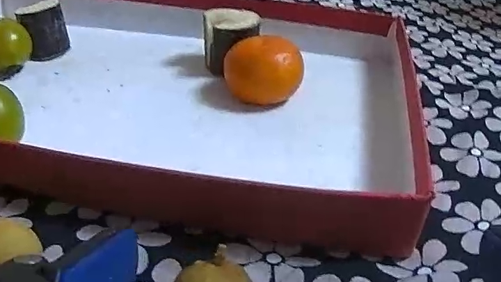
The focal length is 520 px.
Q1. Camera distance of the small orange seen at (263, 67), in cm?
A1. about 27.9 cm

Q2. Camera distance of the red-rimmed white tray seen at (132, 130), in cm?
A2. about 26.1 cm

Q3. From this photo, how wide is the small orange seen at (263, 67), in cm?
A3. about 4.4 cm

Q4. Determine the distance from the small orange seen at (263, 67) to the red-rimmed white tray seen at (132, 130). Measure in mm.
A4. about 78 mm

